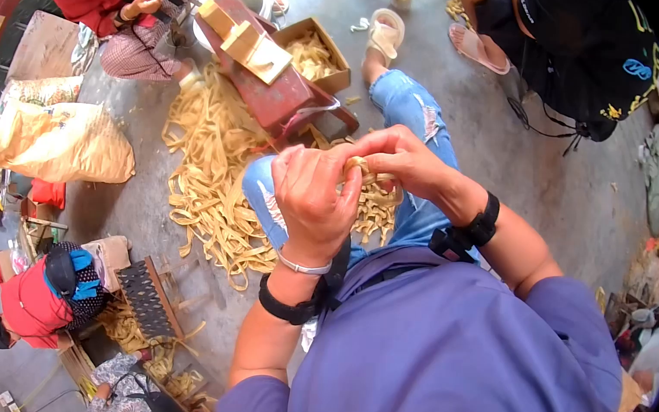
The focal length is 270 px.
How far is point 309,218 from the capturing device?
22.8 centimetres

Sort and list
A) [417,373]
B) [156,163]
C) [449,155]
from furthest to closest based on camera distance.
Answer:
1. [156,163]
2. [449,155]
3. [417,373]

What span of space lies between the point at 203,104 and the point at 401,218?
31.72 inches

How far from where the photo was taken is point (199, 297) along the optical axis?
1.08m

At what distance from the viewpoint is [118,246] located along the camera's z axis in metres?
0.99

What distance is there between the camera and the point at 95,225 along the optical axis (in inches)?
47.78

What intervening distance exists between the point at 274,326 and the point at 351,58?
2.972 ft

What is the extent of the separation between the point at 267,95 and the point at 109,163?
1.05 metres

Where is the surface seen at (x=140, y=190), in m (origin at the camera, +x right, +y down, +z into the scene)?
(-0.940, -0.088, 1.086)

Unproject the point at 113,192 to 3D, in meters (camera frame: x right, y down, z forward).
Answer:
(-1.200, -0.088, 1.129)

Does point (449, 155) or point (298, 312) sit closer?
point (298, 312)

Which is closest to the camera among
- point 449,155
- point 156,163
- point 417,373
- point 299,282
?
point 417,373

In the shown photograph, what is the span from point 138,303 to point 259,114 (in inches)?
33.32

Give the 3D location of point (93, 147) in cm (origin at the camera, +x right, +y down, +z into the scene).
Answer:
(-108.6, -29.4, 85.2)

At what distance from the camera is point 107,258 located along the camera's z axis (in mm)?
877

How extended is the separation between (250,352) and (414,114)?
1.482 feet

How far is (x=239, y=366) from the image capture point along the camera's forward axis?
0.29 m

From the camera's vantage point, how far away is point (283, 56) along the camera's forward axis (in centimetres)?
46.1

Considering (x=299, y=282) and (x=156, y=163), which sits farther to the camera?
(x=156, y=163)

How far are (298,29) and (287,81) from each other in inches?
13.36

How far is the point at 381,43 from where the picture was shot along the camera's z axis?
2.317 ft

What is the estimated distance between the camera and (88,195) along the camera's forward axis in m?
1.19

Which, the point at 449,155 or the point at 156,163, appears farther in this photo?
the point at 156,163
